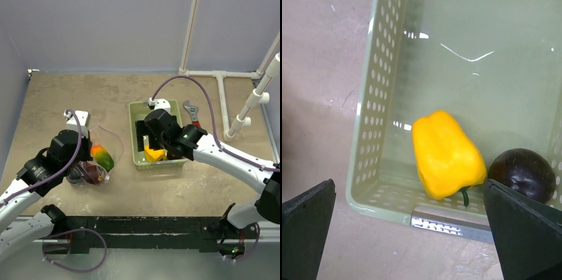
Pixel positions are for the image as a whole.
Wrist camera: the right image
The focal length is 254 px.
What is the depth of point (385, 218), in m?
0.232
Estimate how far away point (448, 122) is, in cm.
24.9
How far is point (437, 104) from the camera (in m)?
0.301
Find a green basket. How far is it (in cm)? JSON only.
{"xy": [375, 116], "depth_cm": 26.5}
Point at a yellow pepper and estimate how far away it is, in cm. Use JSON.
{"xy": [446, 154], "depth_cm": 23.7}
